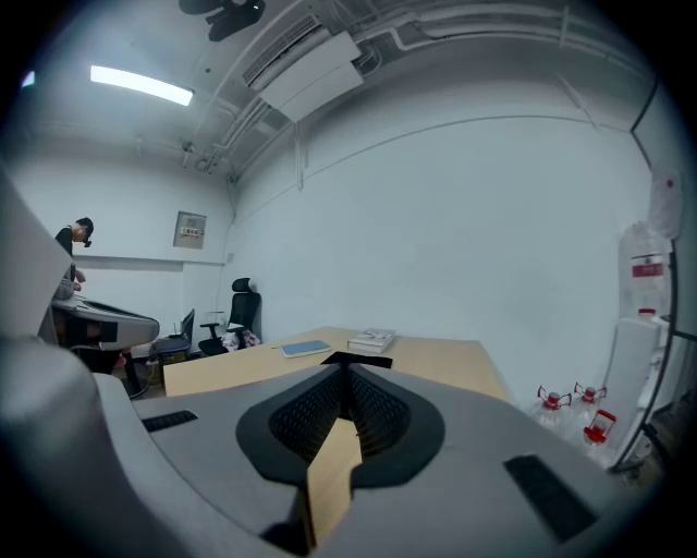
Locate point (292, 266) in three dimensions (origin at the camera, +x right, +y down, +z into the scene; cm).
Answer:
(-49.2, -13.5, 149.8)

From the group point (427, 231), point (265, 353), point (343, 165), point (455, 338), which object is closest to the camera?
point (265, 353)

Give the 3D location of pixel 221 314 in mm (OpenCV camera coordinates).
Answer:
(-1921, 524, 2185)

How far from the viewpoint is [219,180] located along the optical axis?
83.93 inches

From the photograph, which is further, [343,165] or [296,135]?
[296,135]

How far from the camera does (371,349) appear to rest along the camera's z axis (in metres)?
0.688

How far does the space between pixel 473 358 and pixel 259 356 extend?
0.861m

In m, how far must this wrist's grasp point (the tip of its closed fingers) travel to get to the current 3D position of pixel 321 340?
0.800

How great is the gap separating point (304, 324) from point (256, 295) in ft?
2.786

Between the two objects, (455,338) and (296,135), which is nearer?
(455,338)

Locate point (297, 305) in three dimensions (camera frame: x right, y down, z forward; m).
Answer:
(-0.421, 0.224, 1.433)

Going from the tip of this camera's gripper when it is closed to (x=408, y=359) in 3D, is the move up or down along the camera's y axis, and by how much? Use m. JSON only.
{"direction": "down", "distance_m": 0.256}

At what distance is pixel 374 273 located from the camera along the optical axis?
1041 millimetres

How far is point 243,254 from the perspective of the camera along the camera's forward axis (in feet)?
6.946

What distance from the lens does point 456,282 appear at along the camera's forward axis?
30.28 inches

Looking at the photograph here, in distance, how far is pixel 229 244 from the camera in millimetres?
2338

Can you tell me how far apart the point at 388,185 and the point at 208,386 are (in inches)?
53.40

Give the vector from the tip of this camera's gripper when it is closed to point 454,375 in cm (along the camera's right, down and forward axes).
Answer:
(35.6, 24.8, 31.5)

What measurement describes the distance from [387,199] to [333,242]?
1.627 feet

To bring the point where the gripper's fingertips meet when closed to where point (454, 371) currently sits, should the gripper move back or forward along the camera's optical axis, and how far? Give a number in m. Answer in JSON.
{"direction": "forward", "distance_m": 0.340}

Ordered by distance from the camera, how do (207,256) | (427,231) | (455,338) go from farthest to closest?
(207,256) > (427,231) > (455,338)

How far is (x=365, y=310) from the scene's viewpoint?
1.063m

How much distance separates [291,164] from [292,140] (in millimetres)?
444

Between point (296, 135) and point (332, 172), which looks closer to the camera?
point (332, 172)

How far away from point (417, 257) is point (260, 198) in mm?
2127

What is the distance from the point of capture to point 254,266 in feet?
6.308

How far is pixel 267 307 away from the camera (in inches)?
67.60
